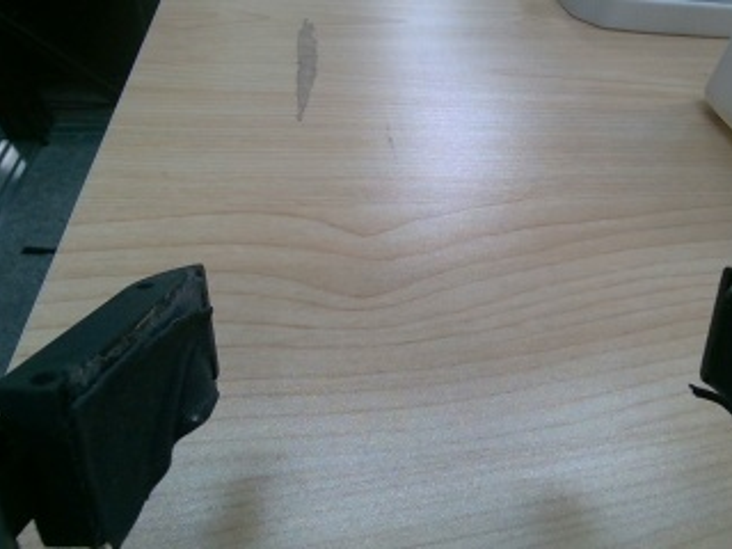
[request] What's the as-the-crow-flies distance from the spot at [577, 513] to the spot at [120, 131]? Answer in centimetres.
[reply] Roughly 19.1 centimetres.
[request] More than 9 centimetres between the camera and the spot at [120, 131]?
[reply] Yes
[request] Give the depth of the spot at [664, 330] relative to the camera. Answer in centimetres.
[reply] The camera is 13.7 centimetres from the spot at [664, 330].
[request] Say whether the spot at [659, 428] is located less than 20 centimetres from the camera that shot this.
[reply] Yes
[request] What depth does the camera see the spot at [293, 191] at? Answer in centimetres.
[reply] Roughly 17.1 centimetres.
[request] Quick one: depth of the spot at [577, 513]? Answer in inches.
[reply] Roughly 4.1 inches from the viewpoint.
